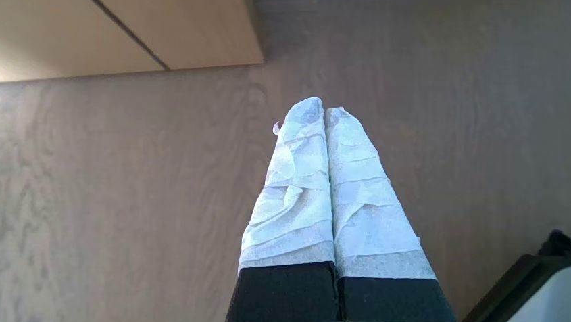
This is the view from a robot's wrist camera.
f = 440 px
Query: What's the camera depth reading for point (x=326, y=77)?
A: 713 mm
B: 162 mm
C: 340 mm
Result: A
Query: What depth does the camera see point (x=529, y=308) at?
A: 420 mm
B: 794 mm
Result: A
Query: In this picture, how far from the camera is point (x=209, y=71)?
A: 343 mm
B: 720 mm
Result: B
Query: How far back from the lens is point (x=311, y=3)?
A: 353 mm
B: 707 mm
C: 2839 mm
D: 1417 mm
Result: B
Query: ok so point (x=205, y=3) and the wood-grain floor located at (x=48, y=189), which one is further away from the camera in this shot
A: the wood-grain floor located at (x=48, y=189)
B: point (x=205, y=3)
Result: A
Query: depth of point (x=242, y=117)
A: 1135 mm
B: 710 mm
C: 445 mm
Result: B
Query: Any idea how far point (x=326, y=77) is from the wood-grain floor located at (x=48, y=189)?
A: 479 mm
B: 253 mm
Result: A
